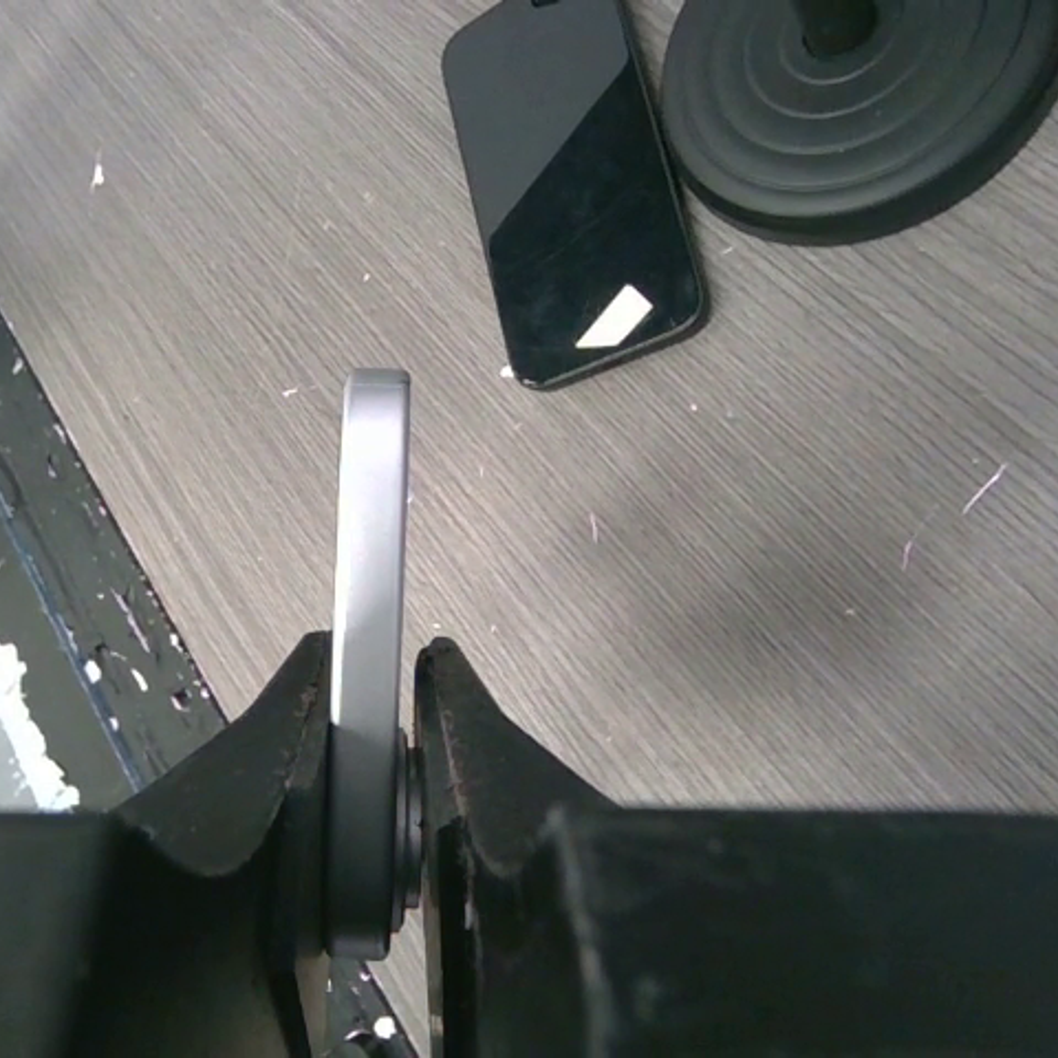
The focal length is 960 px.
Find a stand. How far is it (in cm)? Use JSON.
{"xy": [849, 109], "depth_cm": 27.4}
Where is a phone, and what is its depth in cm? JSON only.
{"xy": [589, 254], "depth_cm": 32.6}
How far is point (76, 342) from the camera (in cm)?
49.6
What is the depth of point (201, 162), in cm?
45.2
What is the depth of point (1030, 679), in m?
0.250
